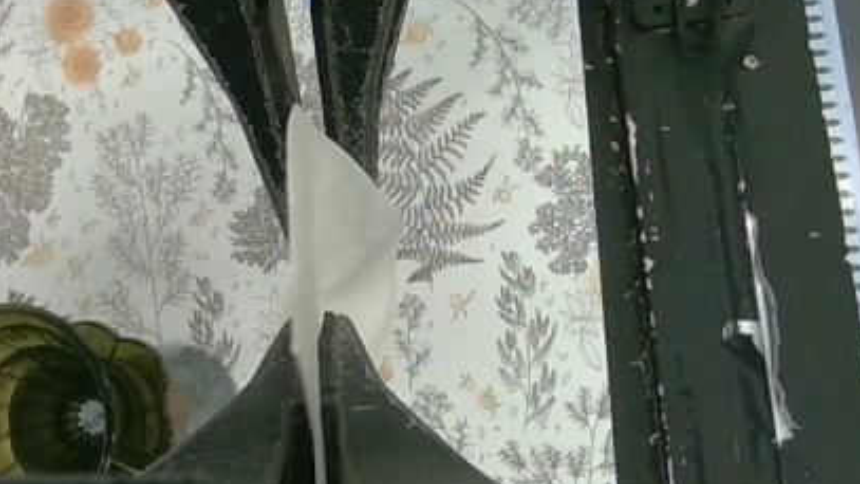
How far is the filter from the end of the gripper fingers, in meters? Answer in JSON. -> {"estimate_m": 0.019}
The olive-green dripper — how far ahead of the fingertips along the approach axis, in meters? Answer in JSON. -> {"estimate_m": 0.116}
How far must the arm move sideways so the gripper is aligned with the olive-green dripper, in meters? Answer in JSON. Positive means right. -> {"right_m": -0.148}
